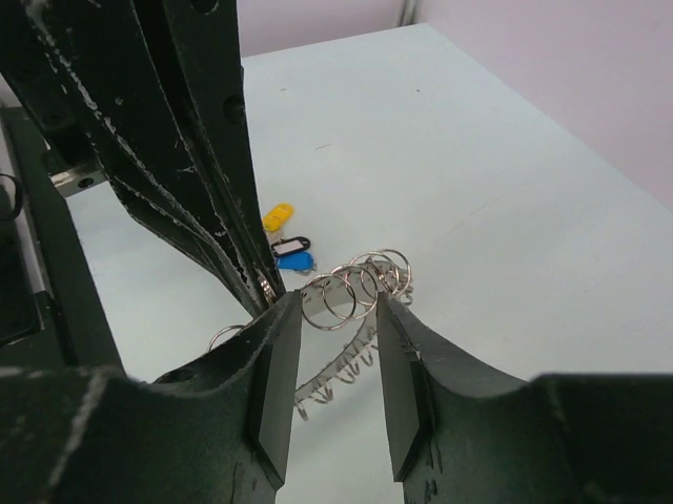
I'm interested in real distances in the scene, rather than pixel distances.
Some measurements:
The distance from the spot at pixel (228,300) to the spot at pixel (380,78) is 46 centimeters.
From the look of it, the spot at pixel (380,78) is 67 centimeters from the camera.
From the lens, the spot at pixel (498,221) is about 51 centimeters away.
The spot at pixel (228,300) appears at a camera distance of 41 centimeters.
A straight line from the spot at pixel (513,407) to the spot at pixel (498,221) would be 51 centimeters long.
